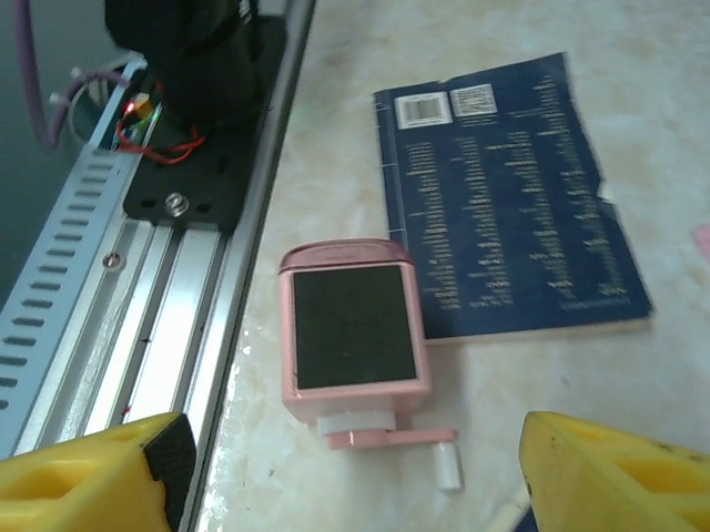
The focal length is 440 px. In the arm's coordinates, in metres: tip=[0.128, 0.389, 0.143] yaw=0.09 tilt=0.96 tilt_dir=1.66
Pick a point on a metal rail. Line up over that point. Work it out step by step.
Metal rail: at (143, 277)
Going straight down, the gripper lands at: (355, 477)
Gap right in the image: about -0.123 m
Gap up in the image: about 0.105 m
Image right, in the arm's axes = (cos(yaw), sin(yaw)) = (cos(0.09), sin(0.09)) = (0.996, 0.090)
Image up, in the arm's axes = (-sin(yaw), cos(yaw)) = (-0.090, 0.996)
Move = gap right * image right + gap up * image up = -0.123 * (0.996, 0.090) + 0.105 * (-0.090, 0.996) = (-0.132, 0.094) m
Target = tip + move = (0.128, 0.389) + (-0.132, 0.094) = (-0.004, 0.483) m
Length of the move = sqrt((-0.132)^2 + 0.094^2) = 0.162 m
Lined up before moving (within 0.02 m)? 0.162 >= 0.02, so no
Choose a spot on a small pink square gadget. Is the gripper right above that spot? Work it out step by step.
Small pink square gadget: at (352, 334)
Going straight down, the gripper lands at: (355, 477)
Gap right in the image: about -0.002 m
Gap up in the image: about 0.043 m
Image right, in the arm's axes = (cos(yaw), sin(yaw)) = (cos(0.09), sin(0.09)) = (0.996, 0.090)
Image up, in the arm's axes = (-sin(yaw), cos(yaw)) = (-0.090, 0.996)
Move = gap right * image right + gap up * image up = -0.002 * (0.996, 0.090) + 0.043 * (-0.090, 0.996) = (-0.006, 0.043) m
Target = tip + move = (0.128, 0.389) + (-0.006, 0.043) = (0.122, 0.432) m
Length of the move = sqrt((-0.006)^2 + 0.043^2) = 0.043 m
Lined up (within 0.02 m)? 0.043 >= 0.02, so no
